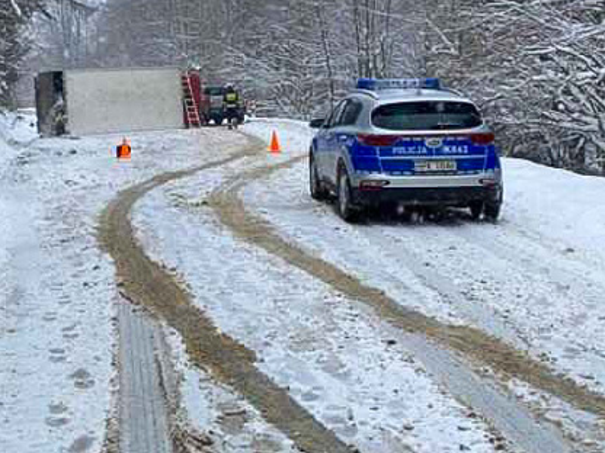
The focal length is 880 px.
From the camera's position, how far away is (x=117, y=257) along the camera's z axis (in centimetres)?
964

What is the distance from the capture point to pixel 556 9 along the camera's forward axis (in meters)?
20.4

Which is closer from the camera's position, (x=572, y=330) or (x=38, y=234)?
(x=572, y=330)

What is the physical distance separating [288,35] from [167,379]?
55.1m

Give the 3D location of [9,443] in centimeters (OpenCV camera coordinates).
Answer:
(-156, 116, 452)

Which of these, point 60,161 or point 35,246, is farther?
point 60,161

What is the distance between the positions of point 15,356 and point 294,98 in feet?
177

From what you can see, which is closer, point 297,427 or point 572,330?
point 297,427

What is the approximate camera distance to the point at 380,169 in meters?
11.4

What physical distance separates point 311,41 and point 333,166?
45.6m

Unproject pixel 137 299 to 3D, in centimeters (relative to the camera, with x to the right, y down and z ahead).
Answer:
(-147, 66, 771)

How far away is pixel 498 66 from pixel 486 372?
1875cm

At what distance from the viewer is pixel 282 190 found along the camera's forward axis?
15529 millimetres

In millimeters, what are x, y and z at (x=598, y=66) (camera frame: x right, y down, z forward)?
(6127, -3350, 19003)

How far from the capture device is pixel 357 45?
169 feet

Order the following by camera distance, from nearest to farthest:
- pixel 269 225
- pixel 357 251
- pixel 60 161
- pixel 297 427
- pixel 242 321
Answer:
1. pixel 297 427
2. pixel 242 321
3. pixel 357 251
4. pixel 269 225
5. pixel 60 161

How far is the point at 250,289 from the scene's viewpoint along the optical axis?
26.1 ft

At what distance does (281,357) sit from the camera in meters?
5.96

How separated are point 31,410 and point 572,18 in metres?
18.6

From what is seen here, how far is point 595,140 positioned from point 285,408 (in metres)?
17.8

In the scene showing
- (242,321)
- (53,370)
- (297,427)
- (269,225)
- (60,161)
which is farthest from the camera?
(60,161)

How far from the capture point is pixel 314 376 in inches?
219

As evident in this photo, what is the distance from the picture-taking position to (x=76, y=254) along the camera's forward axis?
32.4 feet
